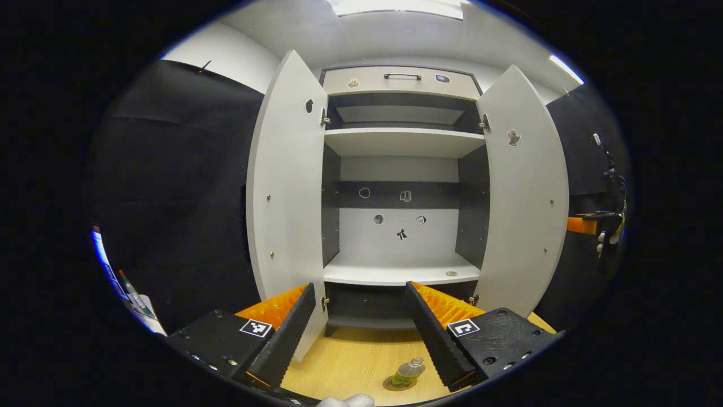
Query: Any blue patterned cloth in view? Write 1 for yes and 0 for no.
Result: 0
Query: Find a tall grey cabinet. Give the pixel, then the depth in inches. Don't guess: give "missing" if it isn't shown.
Result: column 401, row 169, 27.6 inches
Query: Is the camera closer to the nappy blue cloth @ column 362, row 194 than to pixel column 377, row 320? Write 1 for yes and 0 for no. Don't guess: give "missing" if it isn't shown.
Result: missing
